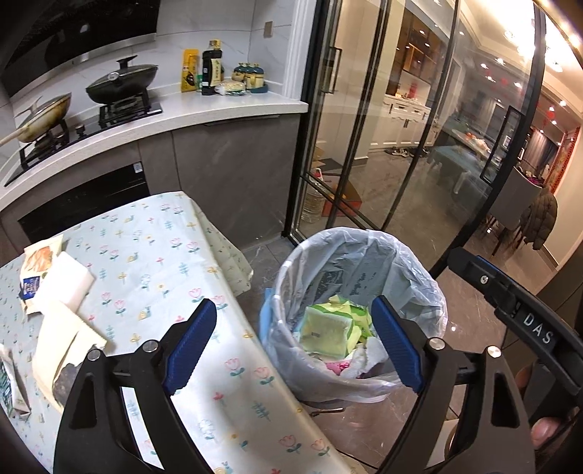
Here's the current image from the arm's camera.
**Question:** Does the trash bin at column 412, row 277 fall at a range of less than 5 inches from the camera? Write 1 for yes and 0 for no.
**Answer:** 0

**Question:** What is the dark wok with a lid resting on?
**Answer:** The dark lidded wok is on the gas stove set into the counter.

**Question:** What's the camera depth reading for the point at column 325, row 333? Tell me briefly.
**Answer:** Estimated at 13.1 inches.

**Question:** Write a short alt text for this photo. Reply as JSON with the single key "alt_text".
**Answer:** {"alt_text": "A kitchen seen from a robot's gripper, with a patterned table, a lined bin, a stove and a glass door."}

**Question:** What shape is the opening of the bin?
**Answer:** The opening of the bin is round.

